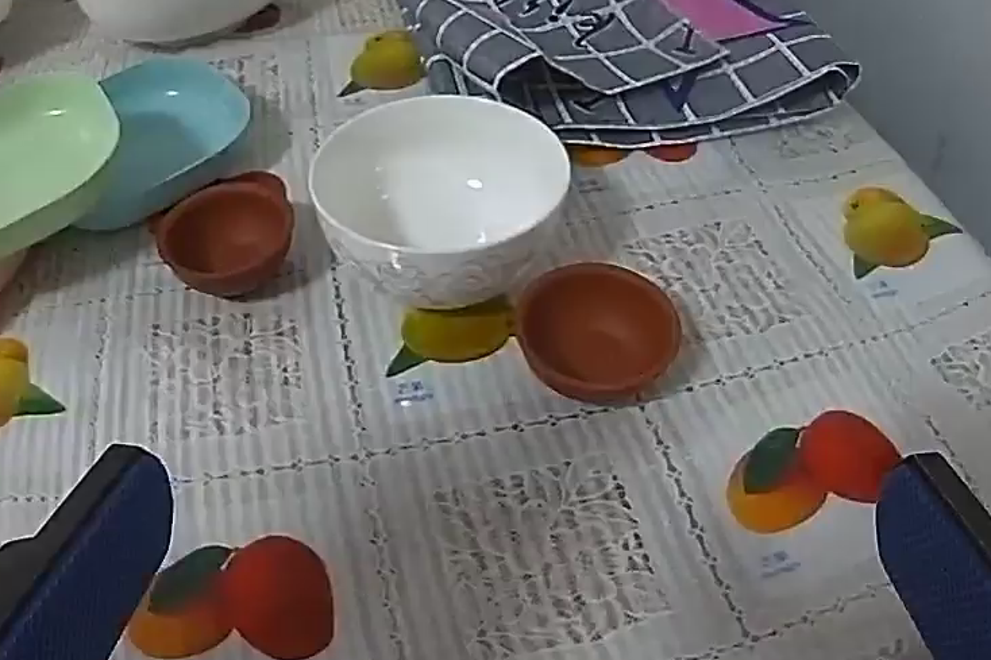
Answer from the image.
Input: Tell me: right or left, which way does the blue plate @ <182, 118> have to move to be centred across the width of the photo?
Output: Right.
Input: To reach the blue plate @ <182, 118>, which vertical direction in the picture must the brown dish @ <594, 324> travel?
Output: Up.
Input: Answer down or up: on screen, which way is the white bowl @ <438, 196> from the brown dish @ <594, 324>?
Output: Up.
